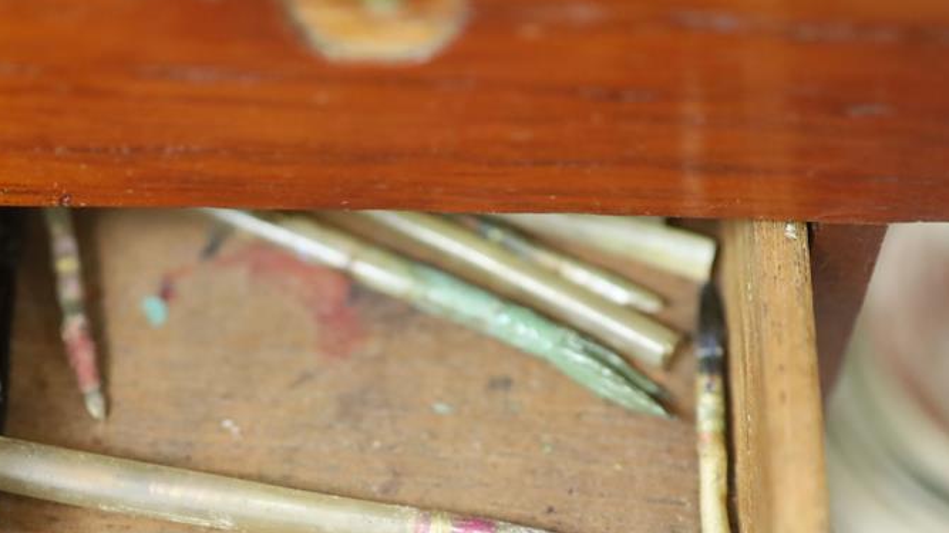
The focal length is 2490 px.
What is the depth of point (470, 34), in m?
0.258
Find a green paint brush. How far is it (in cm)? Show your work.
Location: (457, 306)
Opposite edges: (202, 209), (662, 397)
Size in pixels = sqrt((662 - 202)**2 + (397 - 209)**2) = 497 px
Real size ~ 6.3 cm
Depth = focal length * real size / size in pixels = 2490 * 6.3 / 497 = 31.6 cm
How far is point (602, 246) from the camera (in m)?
0.323
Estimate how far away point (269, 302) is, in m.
0.322
